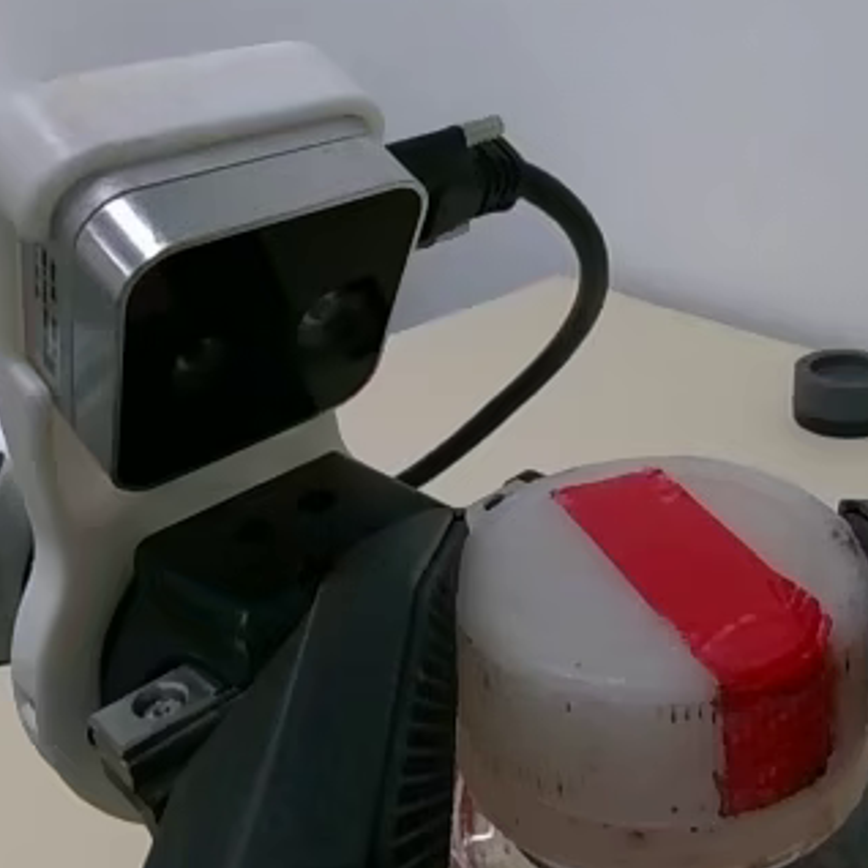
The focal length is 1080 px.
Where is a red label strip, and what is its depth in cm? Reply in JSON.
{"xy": [751, 623], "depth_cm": 8.4}
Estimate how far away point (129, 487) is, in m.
0.14
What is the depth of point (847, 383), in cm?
65.1
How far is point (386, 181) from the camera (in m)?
0.13
